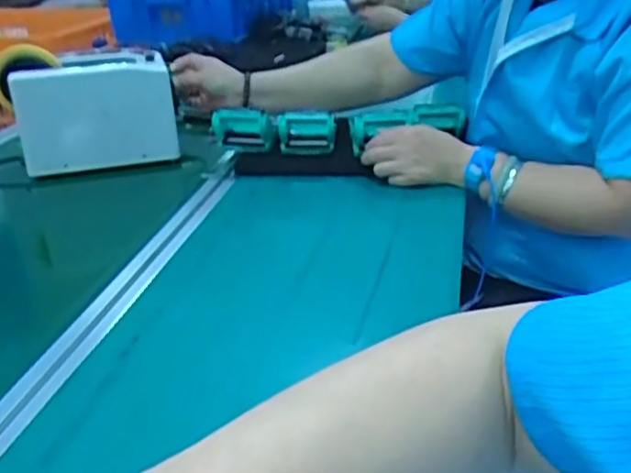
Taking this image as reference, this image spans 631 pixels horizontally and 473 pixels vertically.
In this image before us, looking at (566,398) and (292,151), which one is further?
(292,151)

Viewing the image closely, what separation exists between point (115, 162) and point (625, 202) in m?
0.70

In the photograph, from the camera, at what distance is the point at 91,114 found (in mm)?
987

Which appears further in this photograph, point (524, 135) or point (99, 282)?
point (99, 282)

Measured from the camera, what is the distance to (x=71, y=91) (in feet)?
3.15

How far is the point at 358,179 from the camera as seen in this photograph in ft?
3.02

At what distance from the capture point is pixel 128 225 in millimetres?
1049

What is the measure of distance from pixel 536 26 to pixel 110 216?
2.176 feet

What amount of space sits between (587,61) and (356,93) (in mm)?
446

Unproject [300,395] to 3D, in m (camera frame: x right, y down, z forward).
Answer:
(-0.007, 0.077, 0.324)

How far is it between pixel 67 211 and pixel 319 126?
0.41 metres

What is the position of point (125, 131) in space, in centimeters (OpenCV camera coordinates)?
(-28.3, -15.6, 100.4)

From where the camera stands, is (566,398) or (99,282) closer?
(566,398)

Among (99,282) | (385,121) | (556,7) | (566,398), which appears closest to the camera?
(566,398)

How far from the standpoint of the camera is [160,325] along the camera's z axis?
0.63 meters

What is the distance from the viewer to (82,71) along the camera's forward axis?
955mm

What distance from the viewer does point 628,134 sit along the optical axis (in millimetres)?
746

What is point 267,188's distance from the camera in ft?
2.97

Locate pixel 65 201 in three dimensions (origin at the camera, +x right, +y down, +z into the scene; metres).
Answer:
(-0.378, -0.053, 1.020)

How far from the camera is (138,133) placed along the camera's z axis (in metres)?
1.01

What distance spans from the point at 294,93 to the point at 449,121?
15.30 inches

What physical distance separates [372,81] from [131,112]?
1.294ft

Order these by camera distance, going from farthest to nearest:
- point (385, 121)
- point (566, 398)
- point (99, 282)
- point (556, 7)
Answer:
point (99, 282)
point (385, 121)
point (556, 7)
point (566, 398)
